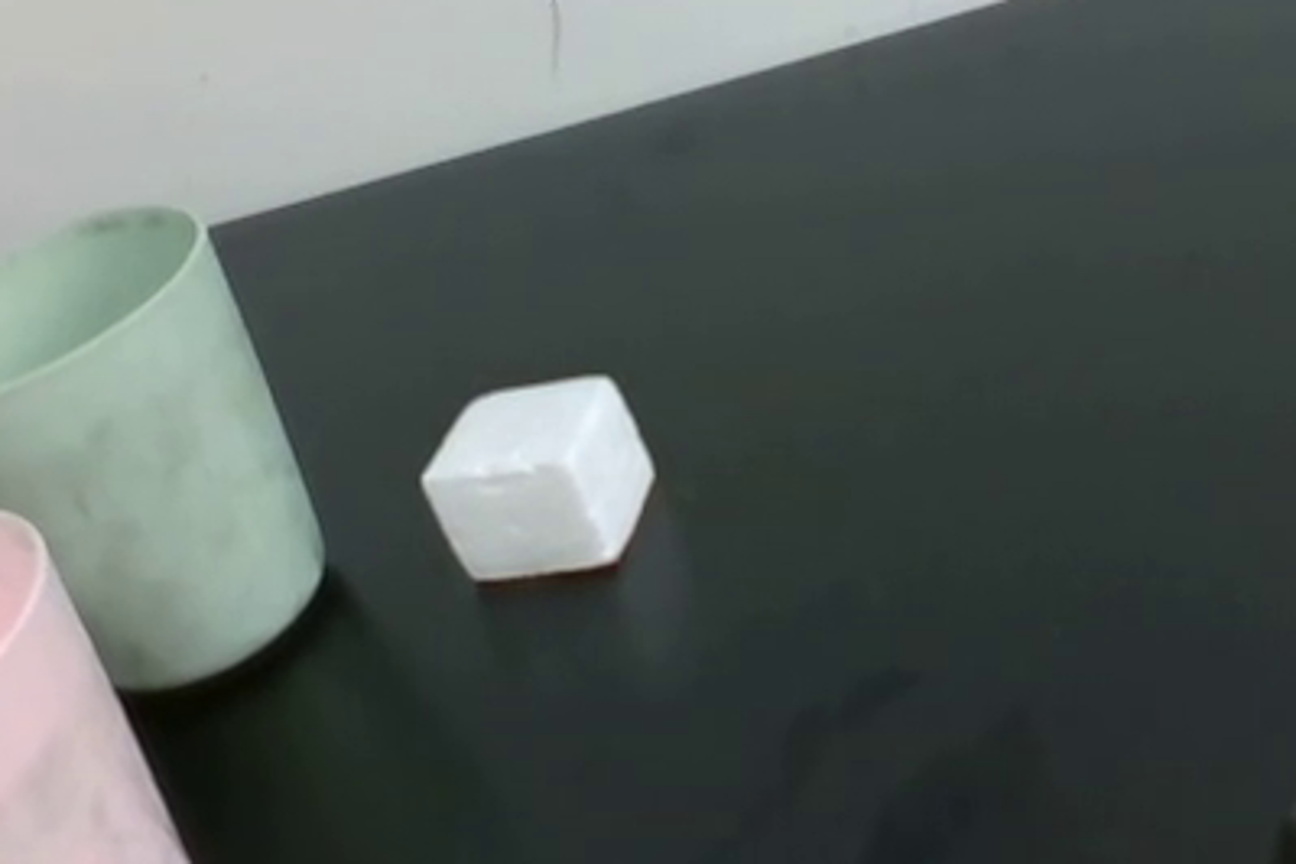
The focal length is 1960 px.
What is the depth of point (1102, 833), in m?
0.288
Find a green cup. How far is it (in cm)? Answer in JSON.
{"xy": [118, 436], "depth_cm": 38.3}
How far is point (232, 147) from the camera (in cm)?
66.3
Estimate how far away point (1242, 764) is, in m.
0.290
